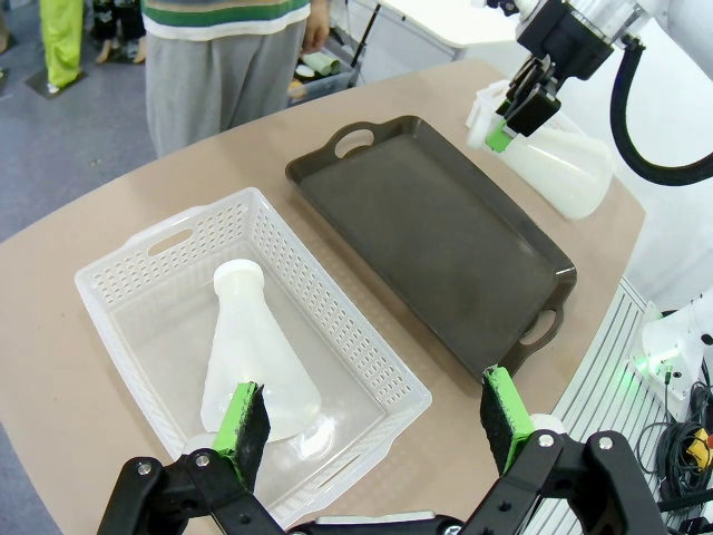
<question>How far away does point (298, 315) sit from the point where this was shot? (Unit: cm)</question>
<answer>It's 43.9 cm away.</answer>
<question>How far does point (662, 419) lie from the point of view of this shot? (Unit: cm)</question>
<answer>Looks like 67.4 cm.</answer>
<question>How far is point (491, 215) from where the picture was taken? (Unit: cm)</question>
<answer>60.5 cm, roughly.</answer>
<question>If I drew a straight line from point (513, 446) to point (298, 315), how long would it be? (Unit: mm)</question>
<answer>Looks like 357 mm.</answer>
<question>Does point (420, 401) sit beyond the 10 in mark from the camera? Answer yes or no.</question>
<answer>Yes.</answer>
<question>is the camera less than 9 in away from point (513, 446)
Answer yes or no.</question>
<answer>Yes.</answer>
